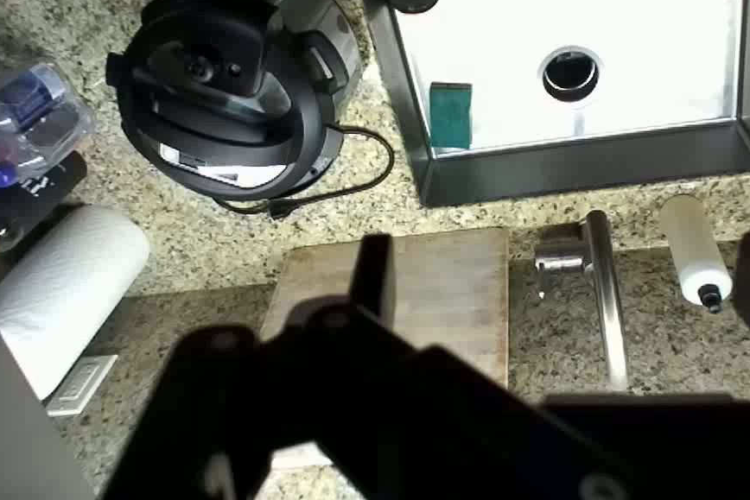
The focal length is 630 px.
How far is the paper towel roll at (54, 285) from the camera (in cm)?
89.3
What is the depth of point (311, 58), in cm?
68.5
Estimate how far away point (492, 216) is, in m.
1.037
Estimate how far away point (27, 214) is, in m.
0.882
